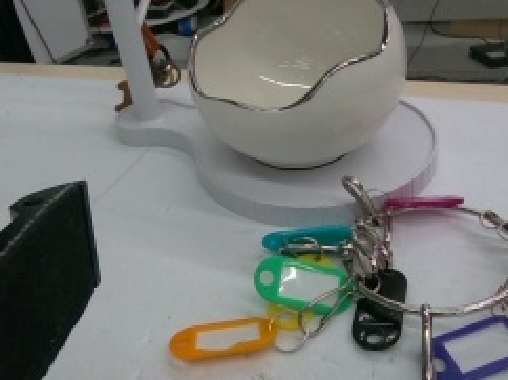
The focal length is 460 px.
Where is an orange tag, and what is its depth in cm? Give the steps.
Location: (246, 334)
Edge pixels: (170, 346), (276, 331)
Apparent size = sqrt((276 - 170)^2 + (346 - 331)^2) = 107 px
Physical size ≈ 4.7 cm
Depth = focal length * physical size / apparent size = 460 * 4.7 / 107 = 20.2 cm
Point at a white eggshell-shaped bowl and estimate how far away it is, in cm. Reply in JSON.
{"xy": [299, 57], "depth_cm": 32.7}
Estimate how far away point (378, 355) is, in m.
0.194
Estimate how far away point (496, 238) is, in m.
0.244
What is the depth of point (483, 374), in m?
0.179
